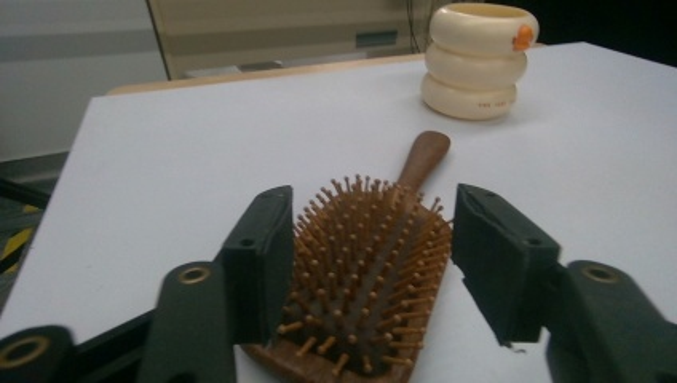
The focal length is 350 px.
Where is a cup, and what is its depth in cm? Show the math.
Location: (483, 32)
Endpoints: (427, 53), (525, 68)
Span in pixels = √((525 - 427)² + (68 - 53)²) = 99 px
Real span ≈ 9.5 cm
Distance from the camera = focal length × real span / span in pixels = 350 × 9.5 / 99 = 33.6 cm
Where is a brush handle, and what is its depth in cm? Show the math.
Location: (431, 146)
Endpoints: (411, 152), (434, 167)
Span in pixels = √((434 - 411)² + (167 - 152)²) = 27 px
Real span ≈ 2.1 cm
Distance from the camera = focal length × real span / span in pixels = 350 × 2.1 / 27 = 27.2 cm
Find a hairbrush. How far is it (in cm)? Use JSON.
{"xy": [372, 240], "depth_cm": 16.5}
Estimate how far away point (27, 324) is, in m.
0.167
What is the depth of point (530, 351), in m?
0.162
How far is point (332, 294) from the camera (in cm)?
14.3
